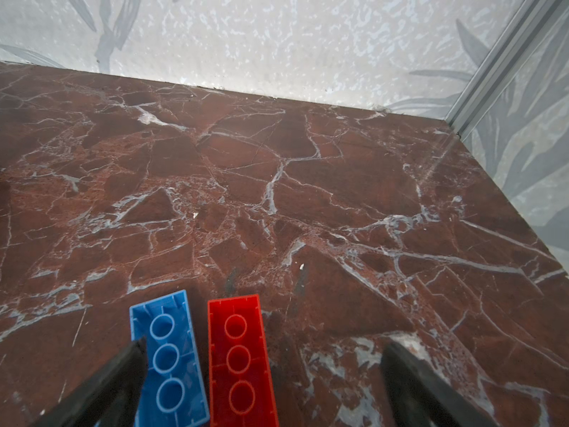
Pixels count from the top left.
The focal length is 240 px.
viewer distance to the surface at (66, 112) = 27.0 cm
viewer distance to the surface at (121, 267) = 16.7 cm
viewer distance to the surface at (265, 369) = 12.8 cm
viewer distance to the surface at (280, 266) = 19.3 cm
viewer distance to the surface at (13, 319) = 13.3 cm
viewer distance to the surface at (165, 272) = 17.1 cm
